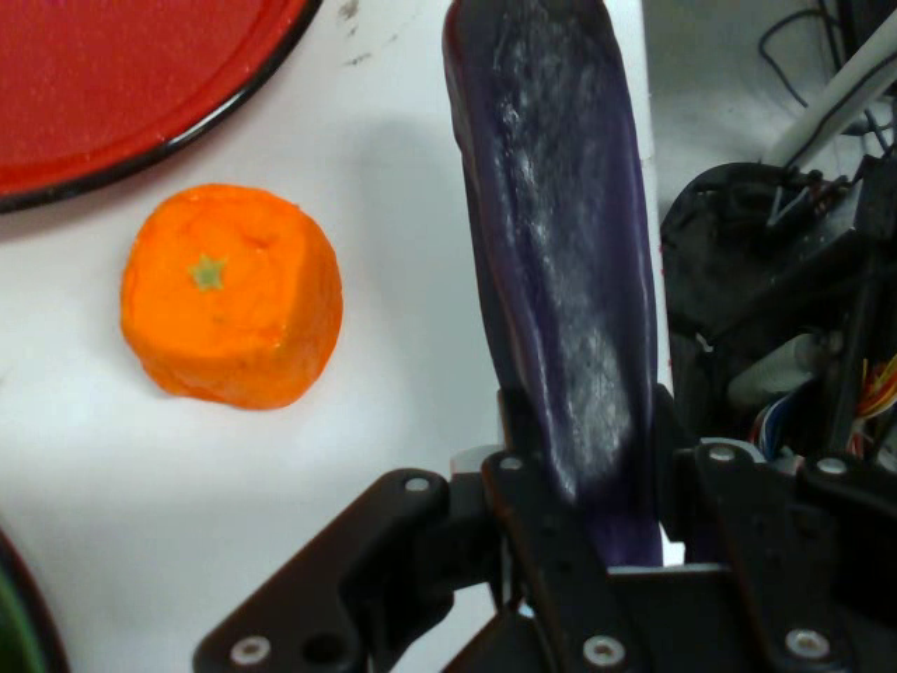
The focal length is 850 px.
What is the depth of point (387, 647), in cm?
13.2
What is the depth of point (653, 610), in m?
0.11
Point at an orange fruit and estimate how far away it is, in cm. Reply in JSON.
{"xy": [231, 293], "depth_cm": 22.4}
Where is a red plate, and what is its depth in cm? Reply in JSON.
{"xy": [114, 86], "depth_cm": 28.1}
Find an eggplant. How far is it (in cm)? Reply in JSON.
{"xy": [561, 265], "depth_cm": 17.5}
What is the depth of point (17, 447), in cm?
25.3
